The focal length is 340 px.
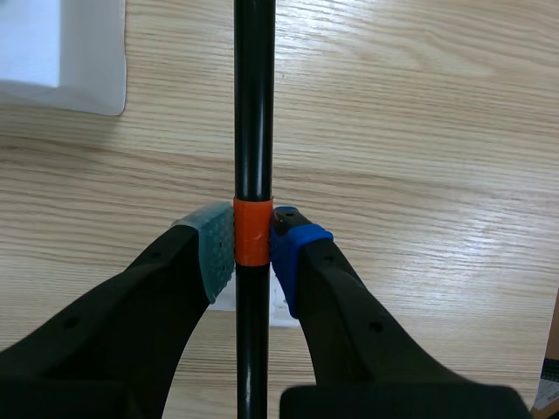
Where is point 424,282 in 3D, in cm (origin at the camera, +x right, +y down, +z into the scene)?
(10.7, 5.8, 26.2)

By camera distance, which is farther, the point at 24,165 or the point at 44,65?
the point at 24,165

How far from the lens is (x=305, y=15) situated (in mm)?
228

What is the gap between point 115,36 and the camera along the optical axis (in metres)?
0.200

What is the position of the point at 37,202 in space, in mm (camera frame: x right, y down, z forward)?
(-166, -3, 225)

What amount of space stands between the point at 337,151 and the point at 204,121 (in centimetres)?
9.4

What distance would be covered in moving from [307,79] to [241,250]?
15.7cm

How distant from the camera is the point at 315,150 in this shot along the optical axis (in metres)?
0.240

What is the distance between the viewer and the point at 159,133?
8.97 inches

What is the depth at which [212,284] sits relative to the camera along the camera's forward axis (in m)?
0.108

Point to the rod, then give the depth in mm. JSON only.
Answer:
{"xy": [254, 105], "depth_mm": 106}

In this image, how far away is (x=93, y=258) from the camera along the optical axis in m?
0.234

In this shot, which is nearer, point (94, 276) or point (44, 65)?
point (44, 65)

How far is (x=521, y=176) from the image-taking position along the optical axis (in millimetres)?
260

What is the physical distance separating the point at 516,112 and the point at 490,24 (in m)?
0.067

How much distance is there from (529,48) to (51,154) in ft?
1.130

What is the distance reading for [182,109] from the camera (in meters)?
0.227

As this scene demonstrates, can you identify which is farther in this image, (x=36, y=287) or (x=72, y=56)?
(x=36, y=287)

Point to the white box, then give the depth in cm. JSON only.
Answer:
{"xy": [61, 52], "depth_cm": 14.4}
